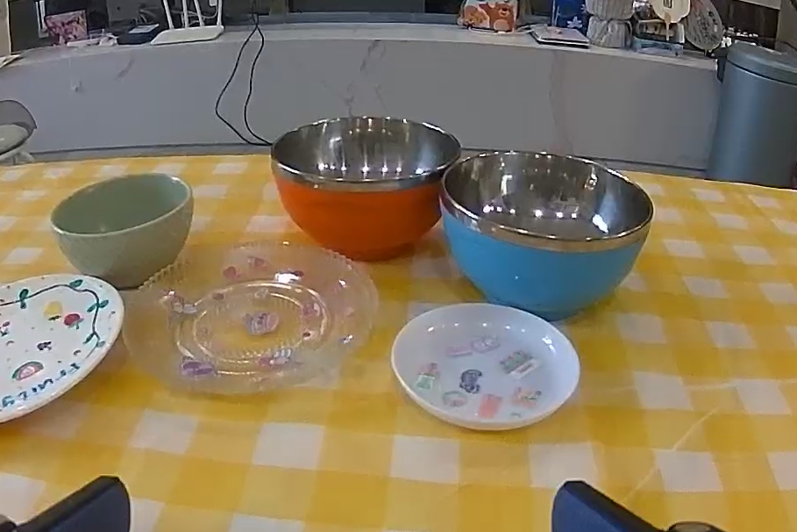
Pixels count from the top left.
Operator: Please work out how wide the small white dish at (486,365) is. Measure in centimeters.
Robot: 10.0 centimeters
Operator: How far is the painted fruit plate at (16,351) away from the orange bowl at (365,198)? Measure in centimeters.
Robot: 22.8 centimeters
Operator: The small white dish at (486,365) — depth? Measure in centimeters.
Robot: 34.5 centimeters
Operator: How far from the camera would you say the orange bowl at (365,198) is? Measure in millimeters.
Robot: 388 millimeters
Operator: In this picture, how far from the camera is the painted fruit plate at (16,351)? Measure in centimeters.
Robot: 35.6 centimeters
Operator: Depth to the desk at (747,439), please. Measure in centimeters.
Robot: 29.2 centimeters
